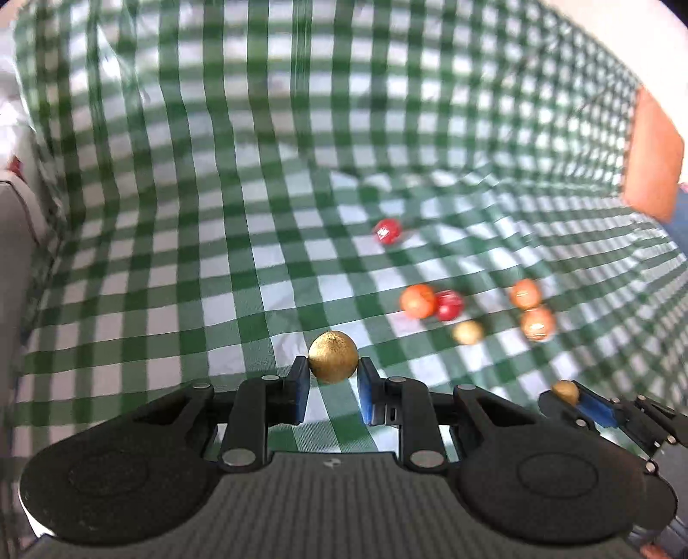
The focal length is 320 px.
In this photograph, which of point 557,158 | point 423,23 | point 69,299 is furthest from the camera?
point 557,158

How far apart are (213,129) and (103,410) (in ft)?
1.179

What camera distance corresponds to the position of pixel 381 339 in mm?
310

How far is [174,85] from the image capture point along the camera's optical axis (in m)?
0.318

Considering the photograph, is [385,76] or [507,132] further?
[507,132]

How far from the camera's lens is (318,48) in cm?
35.5

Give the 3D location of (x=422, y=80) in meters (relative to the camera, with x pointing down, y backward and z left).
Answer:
(-0.328, -0.419, -0.140)

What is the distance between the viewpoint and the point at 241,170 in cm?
40.0

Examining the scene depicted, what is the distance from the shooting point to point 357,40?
1.182ft

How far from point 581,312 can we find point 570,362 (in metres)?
0.097

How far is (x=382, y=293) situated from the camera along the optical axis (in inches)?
13.58

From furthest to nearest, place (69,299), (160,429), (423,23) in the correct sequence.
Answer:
(423,23) > (69,299) > (160,429)

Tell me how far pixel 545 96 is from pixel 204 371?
29.69 inches

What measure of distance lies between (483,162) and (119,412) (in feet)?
2.140

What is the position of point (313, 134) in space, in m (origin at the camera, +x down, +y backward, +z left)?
(-0.218, -0.423, 0.032)

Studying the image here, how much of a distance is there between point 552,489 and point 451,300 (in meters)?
0.295

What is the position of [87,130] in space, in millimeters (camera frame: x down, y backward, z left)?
(-217, -304, 344)

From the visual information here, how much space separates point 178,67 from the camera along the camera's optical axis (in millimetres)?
307

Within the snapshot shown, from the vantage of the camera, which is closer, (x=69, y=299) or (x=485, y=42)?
(x=69, y=299)

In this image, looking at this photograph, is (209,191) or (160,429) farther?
(209,191)

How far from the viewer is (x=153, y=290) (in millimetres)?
307

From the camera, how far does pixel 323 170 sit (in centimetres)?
42.0

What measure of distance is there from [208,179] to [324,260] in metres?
0.202
